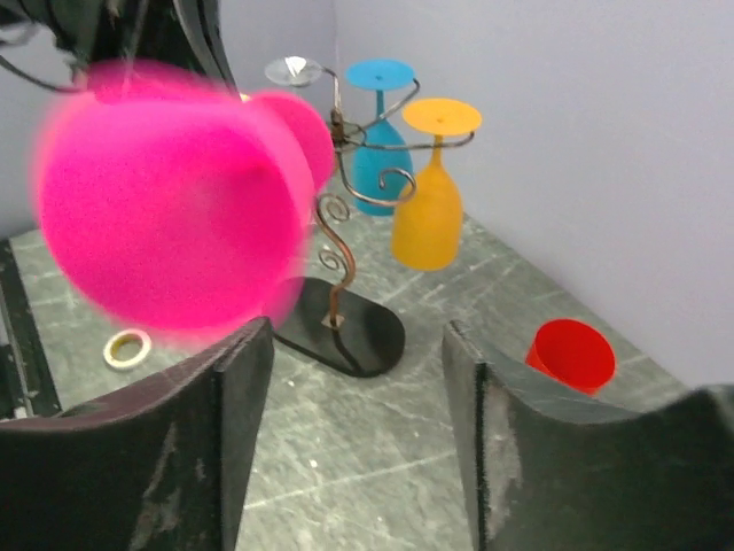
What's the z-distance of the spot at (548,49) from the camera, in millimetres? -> About 591 millimetres.
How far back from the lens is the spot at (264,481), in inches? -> About 20.4 inches.
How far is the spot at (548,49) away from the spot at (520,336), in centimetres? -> About 40.0 centimetres.
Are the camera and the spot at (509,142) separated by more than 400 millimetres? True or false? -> True.
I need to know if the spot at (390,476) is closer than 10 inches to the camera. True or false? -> False.
